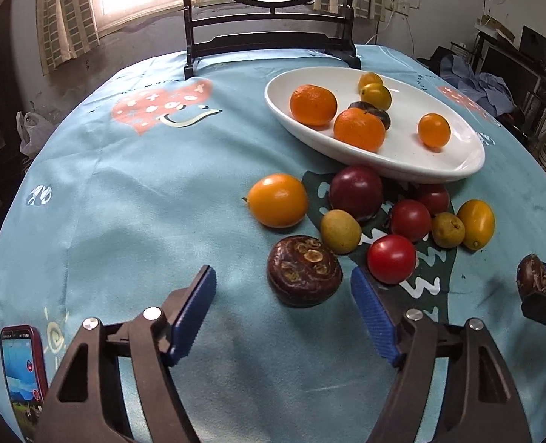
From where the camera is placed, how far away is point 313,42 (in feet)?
1.282

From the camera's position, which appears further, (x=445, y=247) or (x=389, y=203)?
(x=389, y=203)

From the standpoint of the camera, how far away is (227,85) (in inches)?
11.52

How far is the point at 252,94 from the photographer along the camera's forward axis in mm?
273

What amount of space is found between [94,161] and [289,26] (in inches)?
41.46

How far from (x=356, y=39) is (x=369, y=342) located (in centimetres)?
126.7

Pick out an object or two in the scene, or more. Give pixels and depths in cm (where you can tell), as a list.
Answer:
- white oval plate (452, 164): 18.5 cm
- red phone (22, 363)
- light blue cloth (150, 194): 17.0 cm

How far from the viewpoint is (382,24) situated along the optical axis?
30.29 inches

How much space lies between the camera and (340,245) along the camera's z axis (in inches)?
5.29

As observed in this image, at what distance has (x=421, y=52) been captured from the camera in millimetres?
891

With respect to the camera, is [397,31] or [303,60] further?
[397,31]

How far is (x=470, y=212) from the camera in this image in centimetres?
12.9

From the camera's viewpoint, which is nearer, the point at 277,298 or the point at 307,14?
the point at 277,298

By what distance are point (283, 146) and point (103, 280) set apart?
0.186 meters

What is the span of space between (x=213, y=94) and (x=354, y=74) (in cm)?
21.2

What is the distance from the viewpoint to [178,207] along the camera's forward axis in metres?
0.164

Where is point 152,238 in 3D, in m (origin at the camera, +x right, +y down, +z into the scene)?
(-0.084, 0.013, 0.147)

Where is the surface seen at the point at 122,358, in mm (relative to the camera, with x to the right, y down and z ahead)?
(-90, 83, 98)
